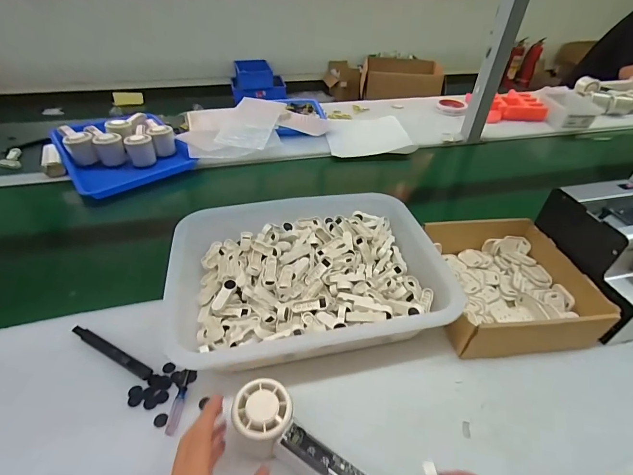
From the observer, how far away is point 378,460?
340 mm

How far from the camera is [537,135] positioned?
102.5 centimetres

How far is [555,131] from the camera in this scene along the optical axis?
1000mm

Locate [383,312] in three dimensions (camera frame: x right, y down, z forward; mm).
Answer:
(85, 95, 430)

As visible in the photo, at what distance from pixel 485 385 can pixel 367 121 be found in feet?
2.414

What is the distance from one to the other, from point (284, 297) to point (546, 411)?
1.105 ft

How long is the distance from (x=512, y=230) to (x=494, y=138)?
24.52 inches

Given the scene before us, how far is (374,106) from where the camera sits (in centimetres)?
111.3

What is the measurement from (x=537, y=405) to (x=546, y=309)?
131mm

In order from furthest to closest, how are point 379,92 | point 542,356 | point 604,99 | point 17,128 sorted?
1. point 379,92
2. point 604,99
3. point 17,128
4. point 542,356

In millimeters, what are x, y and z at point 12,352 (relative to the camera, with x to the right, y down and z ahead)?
(-458, 173, 515)

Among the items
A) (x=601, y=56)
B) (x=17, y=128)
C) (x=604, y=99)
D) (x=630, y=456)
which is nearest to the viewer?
(x=630, y=456)

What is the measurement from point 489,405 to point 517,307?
0.531 feet

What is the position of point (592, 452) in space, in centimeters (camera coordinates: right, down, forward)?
(29.1, 22.6, 35.9)

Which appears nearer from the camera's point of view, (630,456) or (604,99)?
(630,456)

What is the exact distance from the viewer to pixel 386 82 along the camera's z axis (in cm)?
259.7

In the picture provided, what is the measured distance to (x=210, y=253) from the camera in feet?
1.719

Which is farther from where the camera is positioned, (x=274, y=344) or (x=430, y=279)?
(x=430, y=279)

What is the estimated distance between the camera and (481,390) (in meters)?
0.416

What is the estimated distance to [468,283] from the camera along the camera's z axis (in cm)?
52.1

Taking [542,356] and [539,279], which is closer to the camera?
[542,356]

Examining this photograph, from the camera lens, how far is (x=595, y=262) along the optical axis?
0.450 m

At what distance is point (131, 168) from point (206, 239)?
16.37 inches
